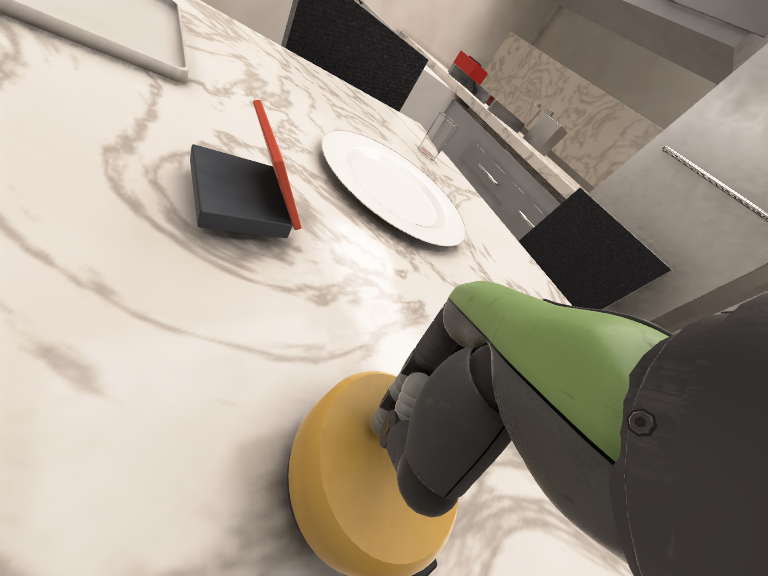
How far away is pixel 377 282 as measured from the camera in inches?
13.78

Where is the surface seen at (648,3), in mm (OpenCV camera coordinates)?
(1761, -1894, 1887)

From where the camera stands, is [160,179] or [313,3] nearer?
[160,179]

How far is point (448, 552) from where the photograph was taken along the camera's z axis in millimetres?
202

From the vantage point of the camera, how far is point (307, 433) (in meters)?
0.156

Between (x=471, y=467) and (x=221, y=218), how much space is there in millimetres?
260

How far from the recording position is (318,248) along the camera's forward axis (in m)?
0.330

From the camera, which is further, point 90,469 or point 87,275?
point 87,275

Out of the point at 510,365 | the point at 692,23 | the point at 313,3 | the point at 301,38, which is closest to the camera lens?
the point at 510,365

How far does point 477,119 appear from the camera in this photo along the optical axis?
7.708ft

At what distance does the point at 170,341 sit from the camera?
0.191 m

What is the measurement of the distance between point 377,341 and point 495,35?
4.268m

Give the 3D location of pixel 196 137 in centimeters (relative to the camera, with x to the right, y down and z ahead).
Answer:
(-22.3, -17.9, 33.7)

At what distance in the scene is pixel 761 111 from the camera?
1.215 m

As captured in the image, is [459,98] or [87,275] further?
[459,98]

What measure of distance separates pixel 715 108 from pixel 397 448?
2141 millimetres

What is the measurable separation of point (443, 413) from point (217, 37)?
792 mm

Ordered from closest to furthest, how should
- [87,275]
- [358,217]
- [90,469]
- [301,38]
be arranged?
[90,469] < [87,275] < [358,217] < [301,38]

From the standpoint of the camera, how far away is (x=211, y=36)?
54.6cm

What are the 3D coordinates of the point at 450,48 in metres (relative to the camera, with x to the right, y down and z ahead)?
(0.728, -2.621, 3.101)

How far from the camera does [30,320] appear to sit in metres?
0.161

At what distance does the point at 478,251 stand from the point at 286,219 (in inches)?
16.95

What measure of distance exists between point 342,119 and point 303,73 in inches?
7.56
